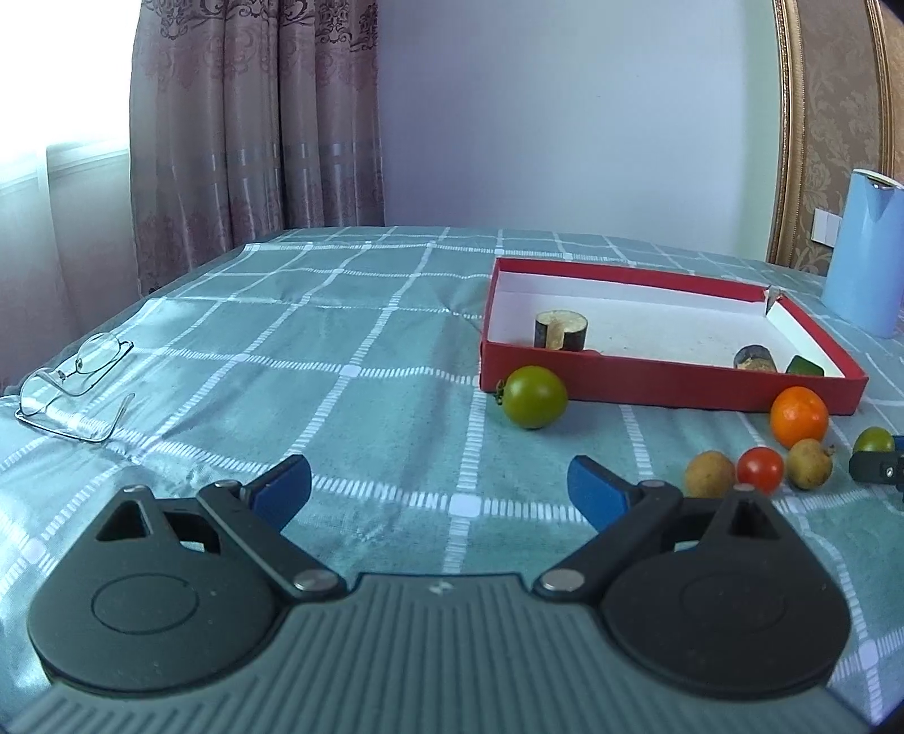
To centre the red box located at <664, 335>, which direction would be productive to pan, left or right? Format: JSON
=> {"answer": "right"}
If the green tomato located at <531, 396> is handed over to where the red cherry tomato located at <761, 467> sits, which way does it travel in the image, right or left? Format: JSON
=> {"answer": "right"}
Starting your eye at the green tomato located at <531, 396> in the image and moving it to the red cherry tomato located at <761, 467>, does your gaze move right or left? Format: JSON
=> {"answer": "right"}
